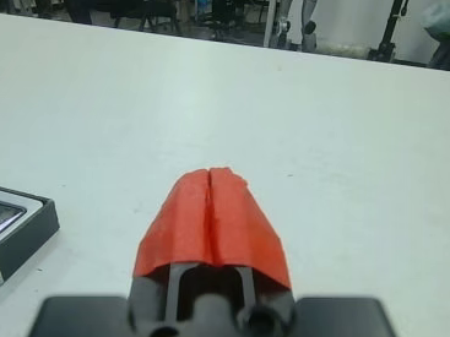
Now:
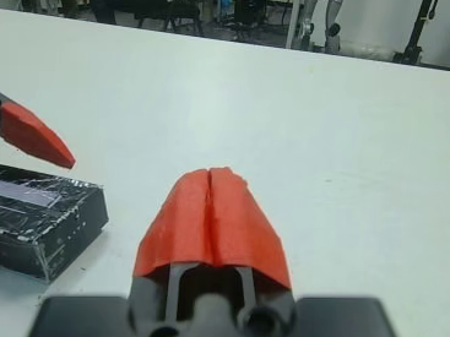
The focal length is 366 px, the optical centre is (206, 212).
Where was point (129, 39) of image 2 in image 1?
[106, 39]
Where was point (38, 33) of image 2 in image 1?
[6, 32]
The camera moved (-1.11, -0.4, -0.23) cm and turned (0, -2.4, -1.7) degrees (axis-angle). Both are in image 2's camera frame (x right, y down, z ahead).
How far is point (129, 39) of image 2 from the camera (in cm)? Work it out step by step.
Same point in image 1: (106, 39)
Lens distortion: small
With the camera's turn undone = (106, 39) rotated by (0, 2.4, 1.7) degrees = (127, 38)
Disparity in x = 127 − 129 = -2 px, too small to triangulate
Depth by eye ≈ 60.2 cm
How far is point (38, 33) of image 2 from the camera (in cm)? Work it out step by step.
Same point in image 1: (6, 32)
Lens distortion: small
With the camera's turn undone = (6, 32) rotated by (0, 2.4, 1.7) degrees = (31, 30)
Disparity in x = 31 − 38 = -7 px, too small to triangulate
Depth by eye ≈ 61.3 cm
